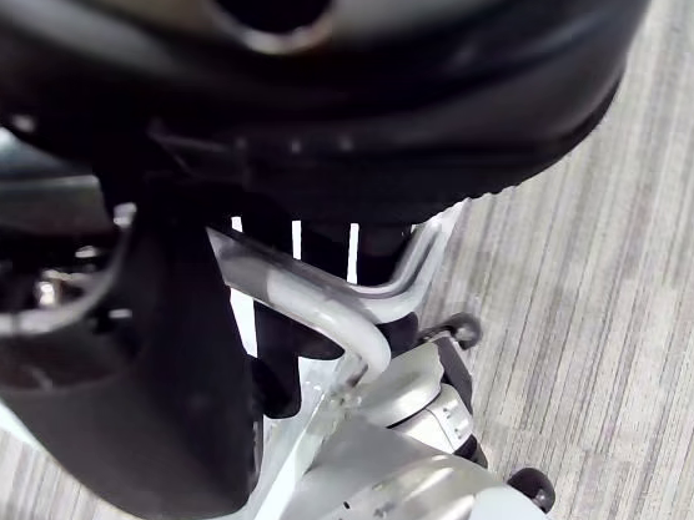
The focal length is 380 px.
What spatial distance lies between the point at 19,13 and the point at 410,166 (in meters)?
0.05

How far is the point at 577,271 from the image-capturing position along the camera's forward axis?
0.62 m

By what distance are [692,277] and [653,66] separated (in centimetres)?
34.3

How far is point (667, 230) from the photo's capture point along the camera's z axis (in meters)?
0.61

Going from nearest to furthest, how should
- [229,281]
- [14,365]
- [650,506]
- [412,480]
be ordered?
1. [14,365]
2. [229,281]
3. [412,480]
4. [650,506]

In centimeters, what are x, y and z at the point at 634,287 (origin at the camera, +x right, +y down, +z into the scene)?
(46.2, 4.5, 61.1)

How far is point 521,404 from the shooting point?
24.69 inches

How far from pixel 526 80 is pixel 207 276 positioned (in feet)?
0.17

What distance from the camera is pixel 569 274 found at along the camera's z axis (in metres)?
0.62

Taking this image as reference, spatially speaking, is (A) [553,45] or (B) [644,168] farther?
(B) [644,168]

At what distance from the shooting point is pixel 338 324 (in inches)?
3.23

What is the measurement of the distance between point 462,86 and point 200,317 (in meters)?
0.05

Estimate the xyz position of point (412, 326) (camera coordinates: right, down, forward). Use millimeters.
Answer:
(20, 21, 117)

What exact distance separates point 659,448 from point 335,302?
0.78 m

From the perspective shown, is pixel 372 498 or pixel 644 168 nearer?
pixel 372 498

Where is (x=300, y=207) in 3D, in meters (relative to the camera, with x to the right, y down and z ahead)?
(-0.008, -0.009, 0.062)

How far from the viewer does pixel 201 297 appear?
0.06 m

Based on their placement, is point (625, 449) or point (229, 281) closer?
point (229, 281)

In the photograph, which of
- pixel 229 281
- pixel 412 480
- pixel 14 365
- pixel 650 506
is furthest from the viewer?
pixel 650 506

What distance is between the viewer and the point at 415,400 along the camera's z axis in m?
0.26

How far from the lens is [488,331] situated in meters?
0.64

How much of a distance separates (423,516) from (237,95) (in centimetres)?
14.3

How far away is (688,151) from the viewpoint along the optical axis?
608 mm
